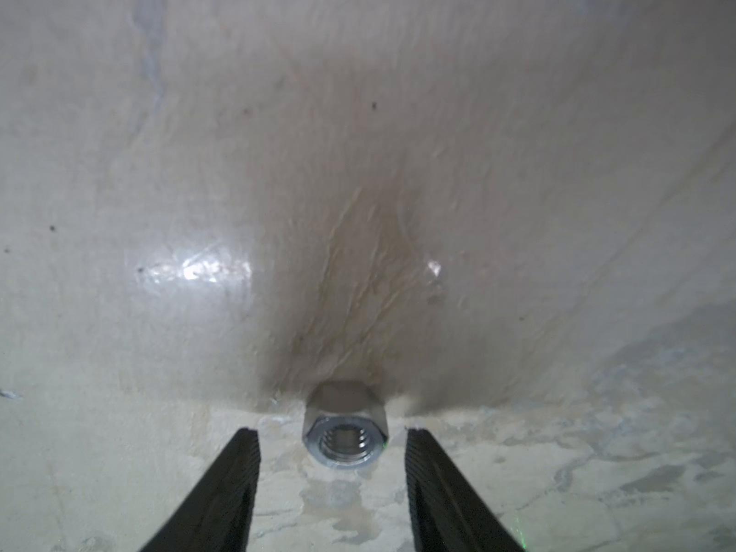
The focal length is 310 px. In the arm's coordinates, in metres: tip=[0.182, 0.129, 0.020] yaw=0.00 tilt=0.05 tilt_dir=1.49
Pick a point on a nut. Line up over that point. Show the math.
Nut: at (345, 418)
Going straight down, the gripper lands at: (334, 444)
Gap right in the picture ≈ 0.003 m
Gap up in the picture ≈ 0.012 m
Picture right, in the arm's axes = (cos(yaw), sin(yaw)) = (cos(0.00), sin(0.00)) = (1.000, 0.000)
Picture up, in the arm's axes = (-sin(yaw), cos(yaw)) = (0.000, 1.000)
Move = gap right · picture right + gap up · picture up = 0.003 · (1.000, 0.000) + 0.012 · (0.000, 1.000) = (0.003, 0.012) m
New position = tip + move = (0.182, 0.129) + (0.003, 0.012) = (0.185, 0.141) m
Distance to move = √(0.003² + 0.012²) = 0.012 m
Lined up already (within 0.02 m)? 0.012 < 0.02, so yes
